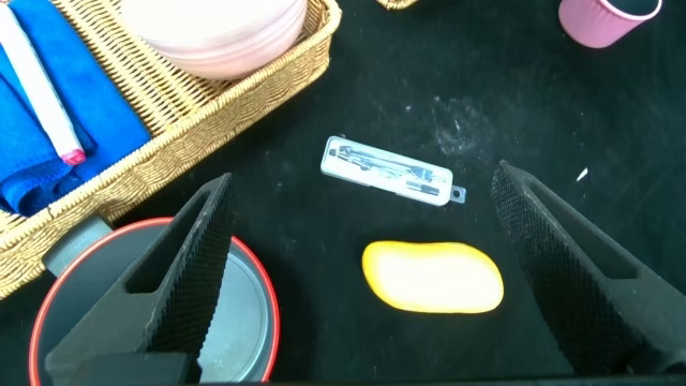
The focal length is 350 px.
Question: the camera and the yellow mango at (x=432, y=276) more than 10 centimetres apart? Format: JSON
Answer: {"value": true}

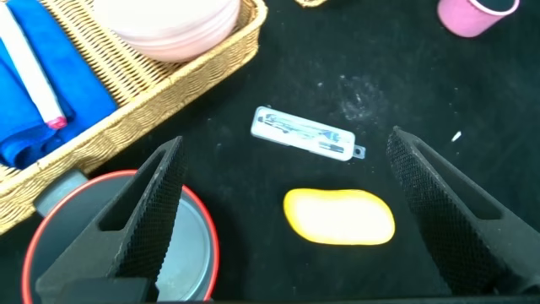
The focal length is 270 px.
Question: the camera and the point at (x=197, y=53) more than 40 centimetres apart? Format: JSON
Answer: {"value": false}

